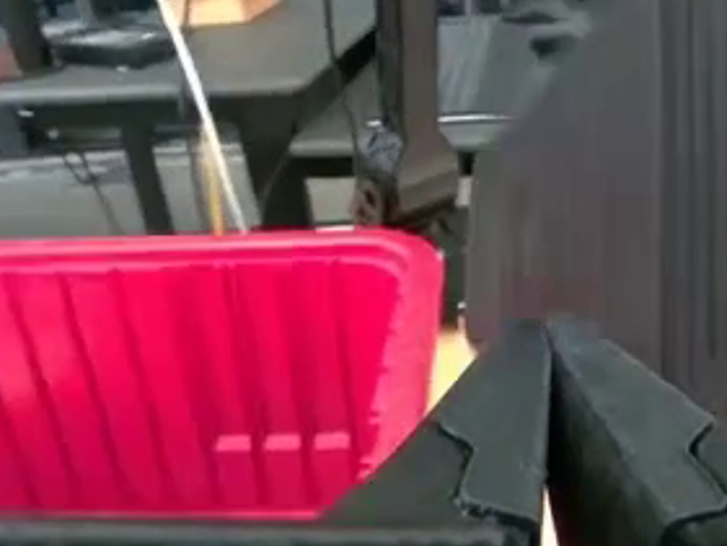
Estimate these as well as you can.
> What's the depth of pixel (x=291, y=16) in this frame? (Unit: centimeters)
133
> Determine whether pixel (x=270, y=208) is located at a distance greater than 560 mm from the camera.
yes
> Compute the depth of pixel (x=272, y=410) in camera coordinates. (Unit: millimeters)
553
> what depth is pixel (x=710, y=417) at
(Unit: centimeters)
7
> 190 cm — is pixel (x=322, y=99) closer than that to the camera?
yes
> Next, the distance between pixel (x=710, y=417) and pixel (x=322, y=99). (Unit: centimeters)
108
